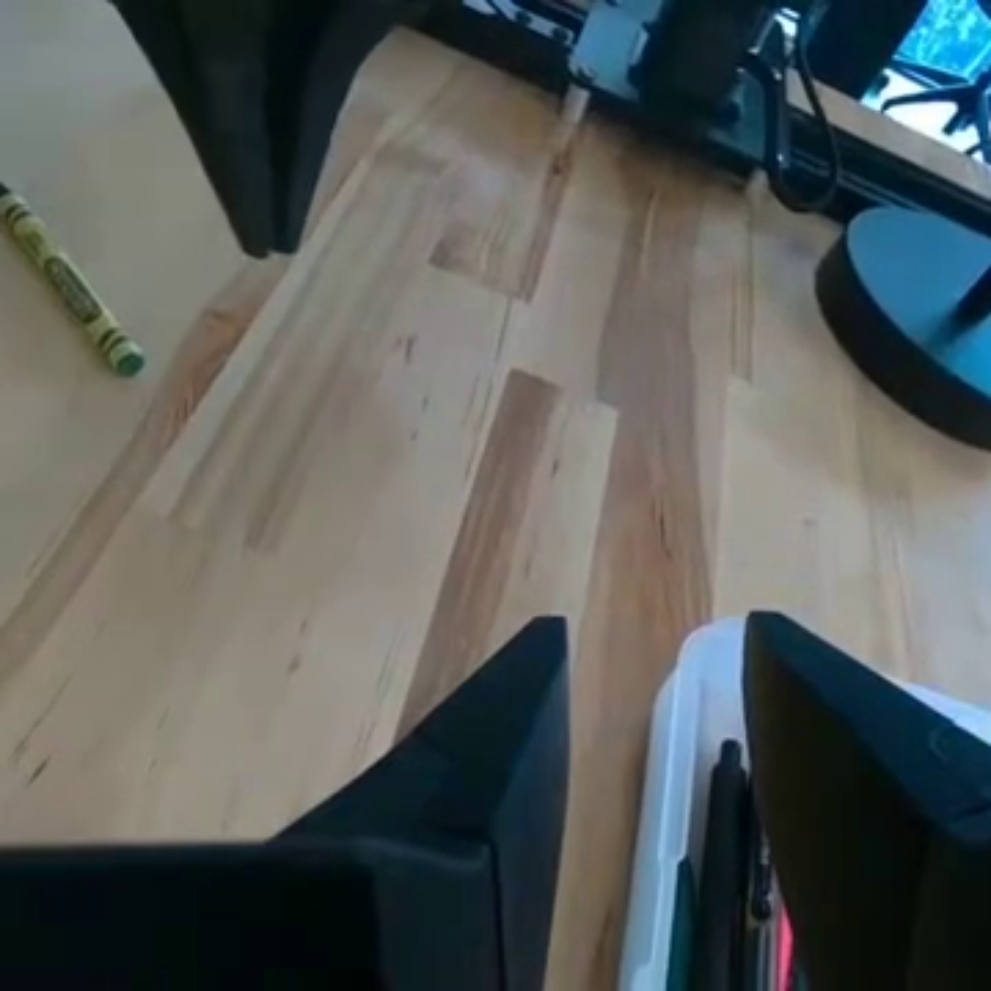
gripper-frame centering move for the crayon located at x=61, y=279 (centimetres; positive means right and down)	(-16.6, -2.3)
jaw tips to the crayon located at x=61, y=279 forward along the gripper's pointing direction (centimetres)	18.6
